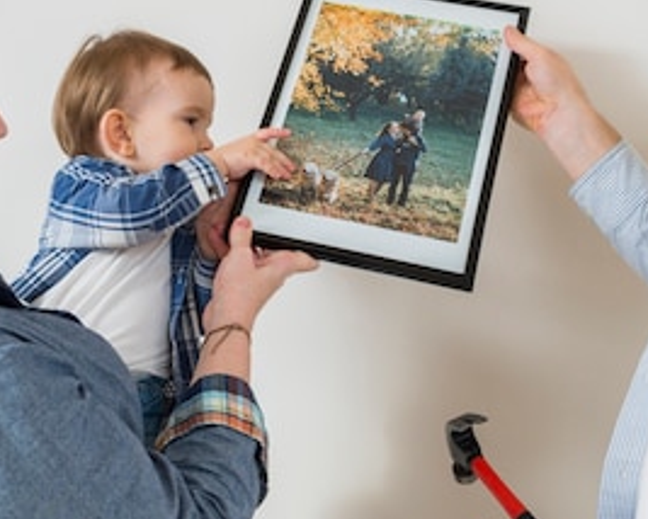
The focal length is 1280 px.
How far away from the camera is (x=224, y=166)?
1472 mm

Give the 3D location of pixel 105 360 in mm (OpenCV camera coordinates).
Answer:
(-207, 95, 1229)

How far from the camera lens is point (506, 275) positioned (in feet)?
5.53

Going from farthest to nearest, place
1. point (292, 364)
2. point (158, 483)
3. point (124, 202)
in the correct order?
point (292, 364) > point (124, 202) > point (158, 483)

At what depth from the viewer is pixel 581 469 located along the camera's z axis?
5.44 feet

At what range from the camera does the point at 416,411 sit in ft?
5.76

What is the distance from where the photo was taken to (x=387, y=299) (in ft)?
5.78

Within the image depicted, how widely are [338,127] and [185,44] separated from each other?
1.48 feet

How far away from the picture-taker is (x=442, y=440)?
1.74m

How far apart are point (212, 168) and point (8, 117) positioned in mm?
691

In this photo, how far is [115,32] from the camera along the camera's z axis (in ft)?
5.91

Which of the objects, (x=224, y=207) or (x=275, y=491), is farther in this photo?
(x=275, y=491)

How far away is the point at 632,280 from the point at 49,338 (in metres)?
0.78

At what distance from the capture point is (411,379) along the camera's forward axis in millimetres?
1755

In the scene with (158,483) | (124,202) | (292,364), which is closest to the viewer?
(158,483)

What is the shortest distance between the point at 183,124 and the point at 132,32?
0.15m

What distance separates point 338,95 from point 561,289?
40 cm

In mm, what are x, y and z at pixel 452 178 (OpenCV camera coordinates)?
(148, -93, 1467)

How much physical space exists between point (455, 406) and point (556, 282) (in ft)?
0.72

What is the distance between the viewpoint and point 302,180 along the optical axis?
58.9 inches

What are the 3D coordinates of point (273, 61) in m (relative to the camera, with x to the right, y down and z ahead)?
(-0.07, -0.28, 1.82)

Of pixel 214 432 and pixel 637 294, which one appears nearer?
pixel 214 432

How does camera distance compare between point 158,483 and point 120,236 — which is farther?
point 120,236
